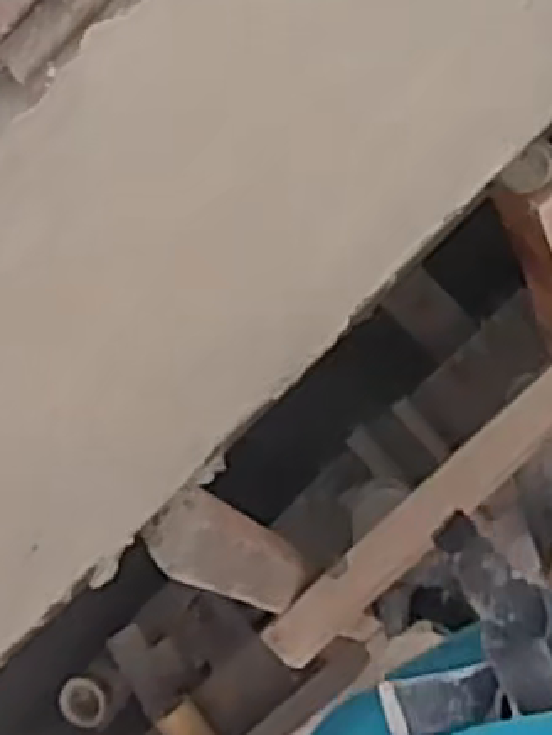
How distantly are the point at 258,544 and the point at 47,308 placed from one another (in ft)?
1.44

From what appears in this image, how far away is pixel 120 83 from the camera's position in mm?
463

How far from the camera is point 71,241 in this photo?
0.47 metres

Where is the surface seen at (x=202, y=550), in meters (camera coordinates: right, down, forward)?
(-0.049, 0.118, 0.754)

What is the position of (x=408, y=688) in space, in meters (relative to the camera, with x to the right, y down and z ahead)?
(0.058, 0.141, 0.528)

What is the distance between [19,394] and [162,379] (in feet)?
0.20

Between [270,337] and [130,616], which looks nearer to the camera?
[270,337]

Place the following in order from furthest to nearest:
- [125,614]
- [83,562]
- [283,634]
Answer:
[125,614]
[283,634]
[83,562]

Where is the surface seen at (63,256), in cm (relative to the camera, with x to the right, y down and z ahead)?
(-8.9, -4.6, 46.5)

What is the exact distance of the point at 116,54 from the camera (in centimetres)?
46.3

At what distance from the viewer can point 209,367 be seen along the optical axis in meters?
0.45

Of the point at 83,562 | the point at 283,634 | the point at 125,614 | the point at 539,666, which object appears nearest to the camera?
the point at 83,562

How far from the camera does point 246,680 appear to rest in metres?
1.98

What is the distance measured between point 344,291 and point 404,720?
0.20 metres

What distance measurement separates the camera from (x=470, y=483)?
0.99 metres

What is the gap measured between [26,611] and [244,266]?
0.521 ft

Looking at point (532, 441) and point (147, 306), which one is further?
point (532, 441)

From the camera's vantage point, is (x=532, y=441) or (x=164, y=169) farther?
(x=532, y=441)

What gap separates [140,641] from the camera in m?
2.08

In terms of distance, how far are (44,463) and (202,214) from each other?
11.9 cm

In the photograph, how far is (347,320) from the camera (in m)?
0.45

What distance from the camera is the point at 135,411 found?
45.5cm

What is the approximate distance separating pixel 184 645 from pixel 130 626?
0.10 m
